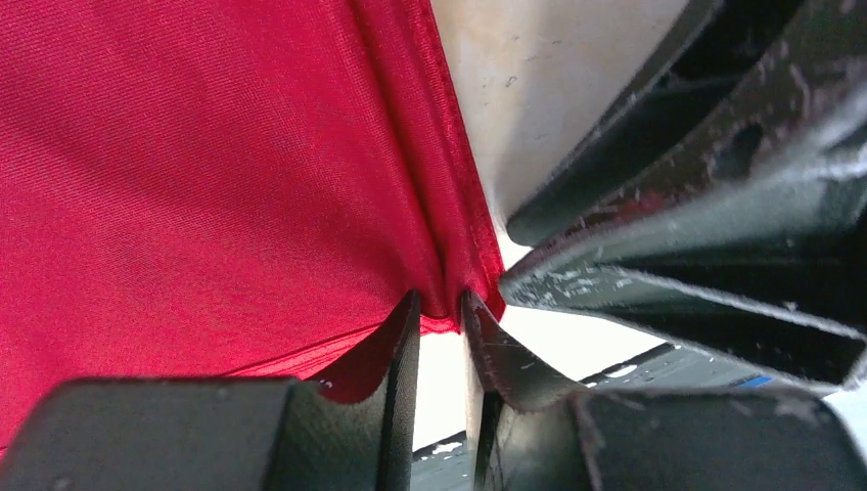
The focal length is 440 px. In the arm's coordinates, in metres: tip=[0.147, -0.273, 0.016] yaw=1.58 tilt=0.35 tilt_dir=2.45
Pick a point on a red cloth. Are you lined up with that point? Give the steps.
Red cloth: pixel (242, 191)
Going straight down, the gripper lands at: (440, 302)
Error right in the image ≈ -0.053 m
Error up in the image ≈ 0.046 m
Image right, in the arm's axes = (cos(yaw), sin(yaw)) = (cos(1.58), sin(1.58)) = (-0.009, 1.000)
Image up, in the arm's axes = (-sin(yaw), cos(yaw)) = (-1.000, -0.009)
Move = error right · image right + error up · image up = -0.053 · (-0.009, 1.000) + 0.046 · (-1.000, -0.009) = (-0.046, -0.053) m
Goal = tip + move = (0.147, -0.273) + (-0.046, -0.053) = (0.101, -0.326) m
Distance to move = √((-0.046)² + (-0.053)²) = 0.070 m
Lined up (within 0.02 m)? 0.070 ≥ 0.02, so no
